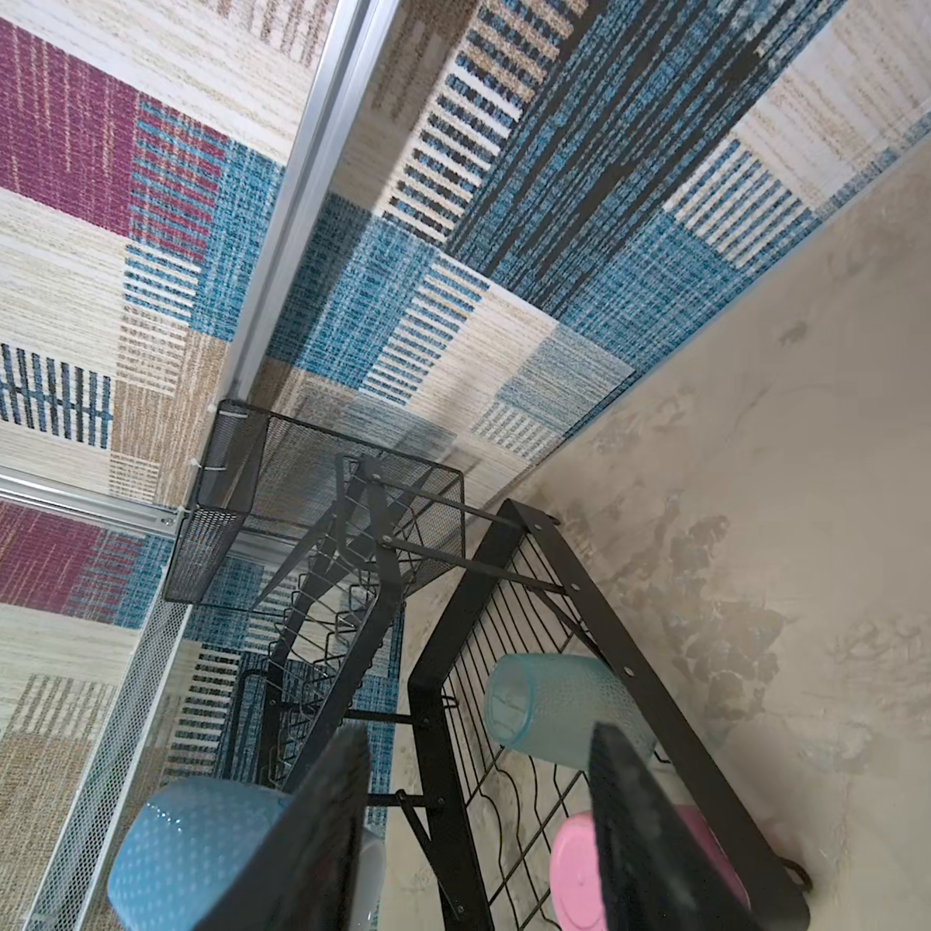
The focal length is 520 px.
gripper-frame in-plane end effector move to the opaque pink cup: Right 56mm / down 238mm.
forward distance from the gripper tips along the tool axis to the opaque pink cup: 114mm.
